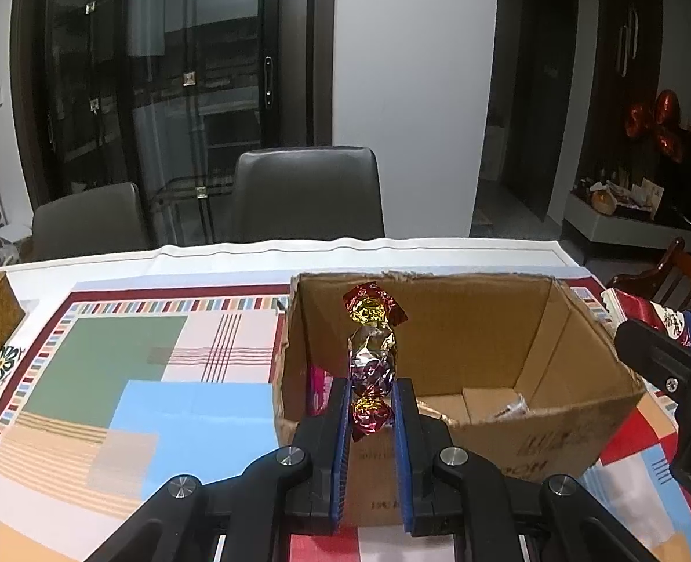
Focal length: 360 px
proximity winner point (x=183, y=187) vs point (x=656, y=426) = point (x=656, y=426)
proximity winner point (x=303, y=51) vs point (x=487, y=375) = point (x=487, y=375)
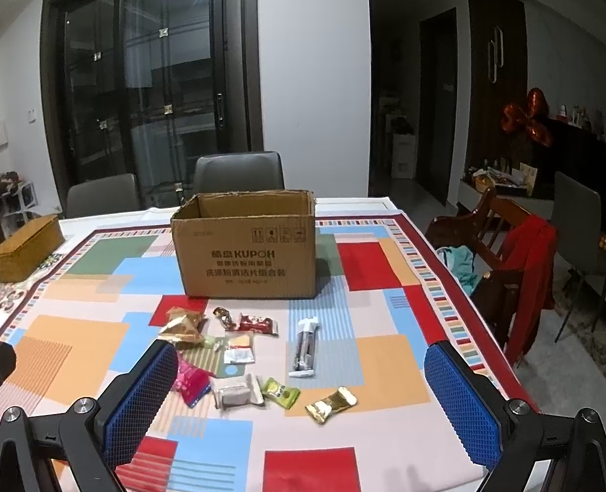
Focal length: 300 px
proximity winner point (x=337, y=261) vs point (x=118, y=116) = point (x=337, y=261)
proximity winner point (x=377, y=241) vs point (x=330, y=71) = point (x=377, y=241)
